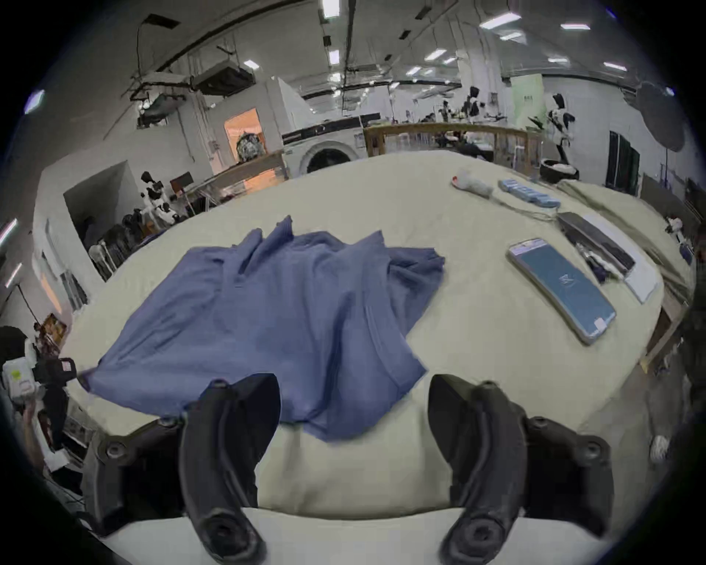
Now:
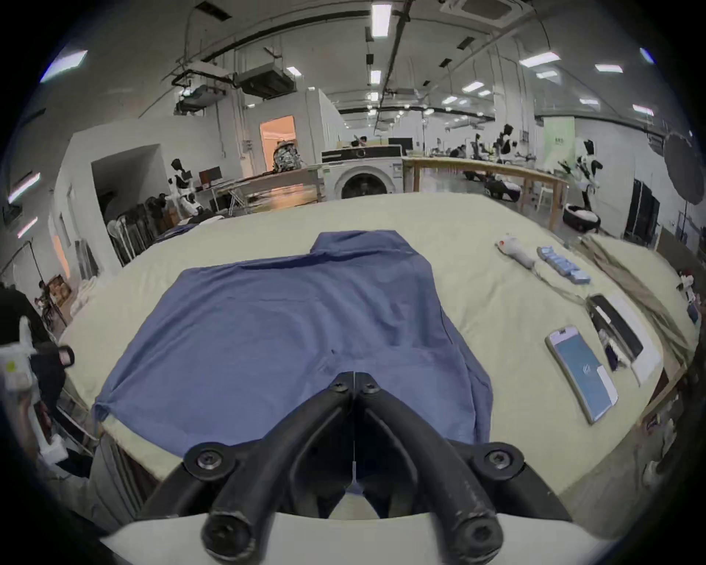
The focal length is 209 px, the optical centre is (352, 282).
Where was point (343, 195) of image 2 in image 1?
[307, 173]
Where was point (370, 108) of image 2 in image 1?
[334, 90]
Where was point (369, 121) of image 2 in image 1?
[335, 103]
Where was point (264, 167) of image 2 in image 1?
[233, 163]
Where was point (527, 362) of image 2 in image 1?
[485, 276]
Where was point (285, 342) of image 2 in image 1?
[230, 293]
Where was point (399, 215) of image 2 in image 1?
[355, 175]
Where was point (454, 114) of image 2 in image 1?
[420, 85]
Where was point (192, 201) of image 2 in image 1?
[167, 210]
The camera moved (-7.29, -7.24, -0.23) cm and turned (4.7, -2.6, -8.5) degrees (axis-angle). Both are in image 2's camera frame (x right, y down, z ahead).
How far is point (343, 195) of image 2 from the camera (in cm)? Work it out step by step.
Same point in image 1: (307, 173)
Lens distortion: too large to triangulate
Depth ≈ 153.8 cm
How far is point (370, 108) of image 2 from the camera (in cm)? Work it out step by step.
Same point in image 1: (334, 90)
Lens distortion: too large to triangulate
Depth ≈ 612.6 cm
